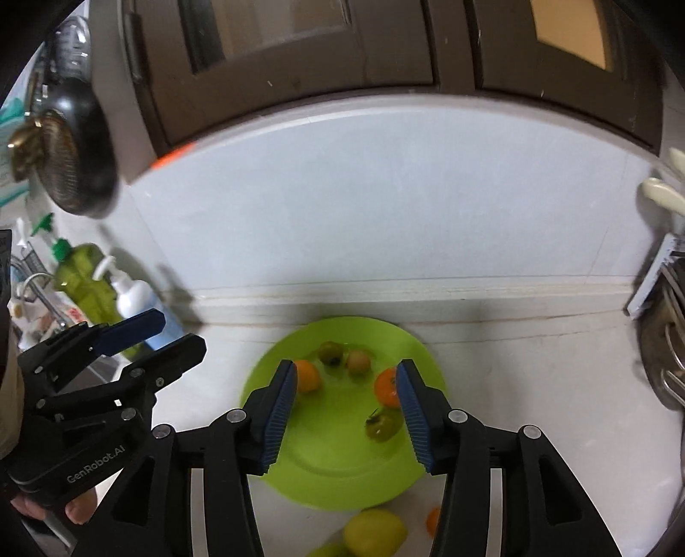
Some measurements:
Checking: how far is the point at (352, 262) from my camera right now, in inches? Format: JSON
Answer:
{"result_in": 11.2}
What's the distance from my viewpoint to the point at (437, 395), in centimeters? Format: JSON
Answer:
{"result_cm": 9.1}
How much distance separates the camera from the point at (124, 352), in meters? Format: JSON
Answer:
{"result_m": 0.293}
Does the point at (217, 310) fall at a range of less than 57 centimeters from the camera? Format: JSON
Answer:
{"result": true}
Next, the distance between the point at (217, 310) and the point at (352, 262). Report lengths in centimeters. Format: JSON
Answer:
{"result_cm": 21.7}
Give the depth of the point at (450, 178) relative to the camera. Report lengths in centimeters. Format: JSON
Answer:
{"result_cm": 20.3}
